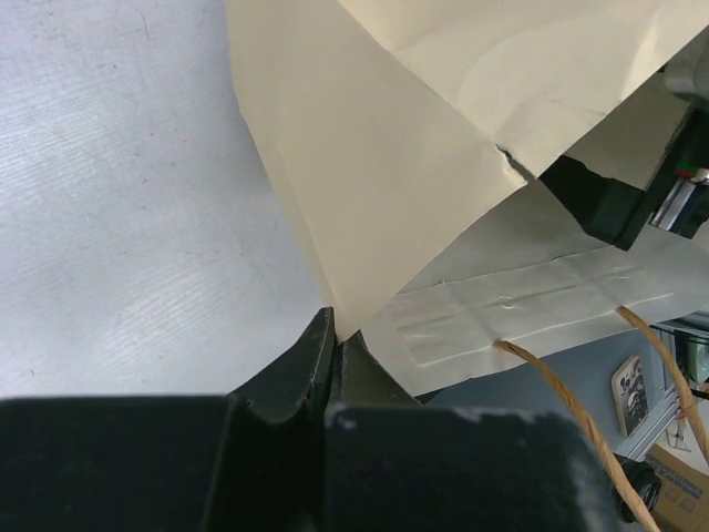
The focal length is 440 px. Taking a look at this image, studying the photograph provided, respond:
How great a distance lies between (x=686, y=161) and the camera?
0.150 metres

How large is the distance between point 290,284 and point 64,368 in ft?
0.604

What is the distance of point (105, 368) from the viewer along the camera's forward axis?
1.077 ft

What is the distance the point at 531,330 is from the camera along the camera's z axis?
0.682ft

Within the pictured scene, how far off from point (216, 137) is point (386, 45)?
0.889 feet

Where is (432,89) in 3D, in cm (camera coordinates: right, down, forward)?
(1.8, -4.0, 9.7)

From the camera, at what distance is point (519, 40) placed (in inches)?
3.77

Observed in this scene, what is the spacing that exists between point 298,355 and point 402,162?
0.051 m

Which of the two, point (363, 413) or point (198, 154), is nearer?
point (363, 413)

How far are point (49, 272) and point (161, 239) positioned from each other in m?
0.077

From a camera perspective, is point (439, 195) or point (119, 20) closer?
point (439, 195)

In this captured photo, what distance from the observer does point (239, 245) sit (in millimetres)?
366

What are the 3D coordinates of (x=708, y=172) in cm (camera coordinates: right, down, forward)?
(12.3, -3.4, 14.9)

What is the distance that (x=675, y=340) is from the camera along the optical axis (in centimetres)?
82.1

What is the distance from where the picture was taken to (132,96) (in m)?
0.309

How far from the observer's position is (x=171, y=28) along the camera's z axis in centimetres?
31.5

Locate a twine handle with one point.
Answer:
(556,385)

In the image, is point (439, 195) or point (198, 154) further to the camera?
point (198, 154)
